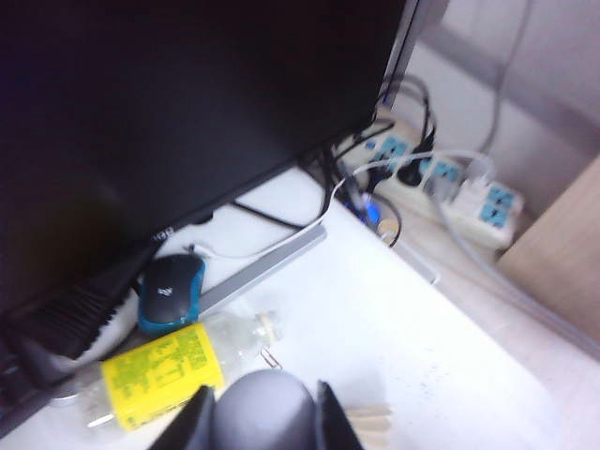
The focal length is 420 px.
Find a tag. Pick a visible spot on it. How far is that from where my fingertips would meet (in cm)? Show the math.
Where the fingertips would meet: pixel (266, 396), depth ~ 9.5 cm
Tag: pixel (151, 380), depth ~ 33.4 cm
Ahead = object depth - fingertip depth = 33.4 - 9.5 = 23.9 cm
Right of the fingertips ~ -11.3 cm
Down from the fingertips ~ 8.2 cm
Total distance = sqrt(ahead**2 + right**2 + down**2) = sqrt(23.9**2 + (-11.3)**2 + 8.2**2) = 27.7 cm
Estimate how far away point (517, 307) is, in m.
0.55
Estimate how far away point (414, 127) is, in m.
0.67
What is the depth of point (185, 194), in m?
0.35
